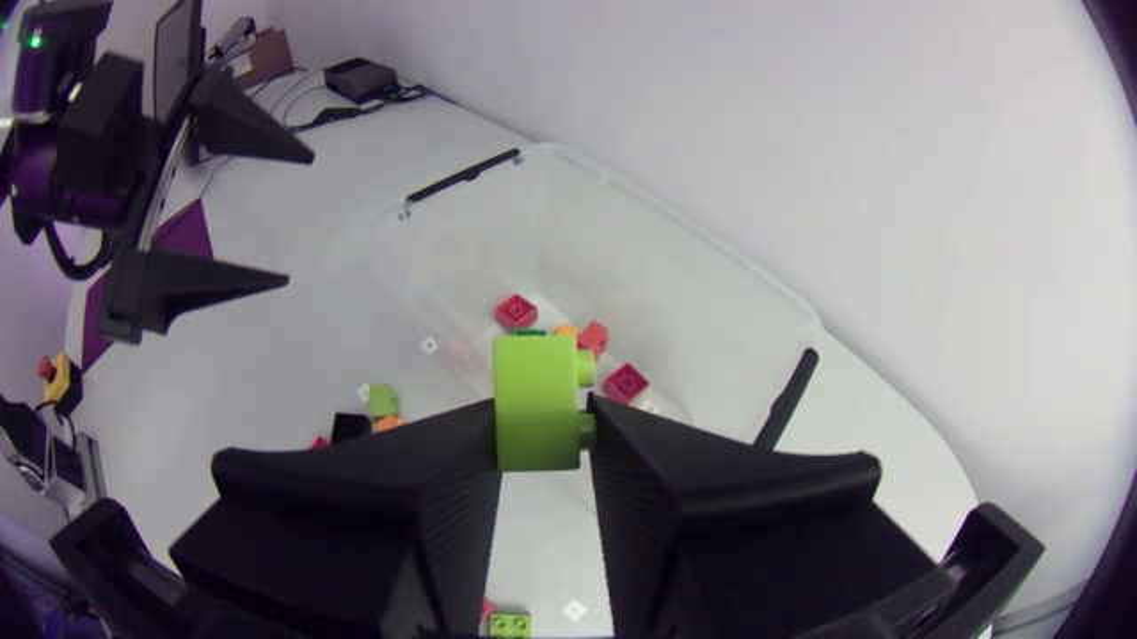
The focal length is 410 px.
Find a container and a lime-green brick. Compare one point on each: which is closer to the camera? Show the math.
Container: pixel (713, 267), depth: about 28.3 cm
Lime-green brick: pixel (530, 377), depth: about 9.2 cm
Compare the depths: 9.2 < 28.3
Closer: lime-green brick
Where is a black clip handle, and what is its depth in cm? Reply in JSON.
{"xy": [784, 400], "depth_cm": 19.2}
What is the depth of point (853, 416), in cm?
37.7
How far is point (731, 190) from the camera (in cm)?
48.2
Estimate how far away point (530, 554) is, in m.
0.286
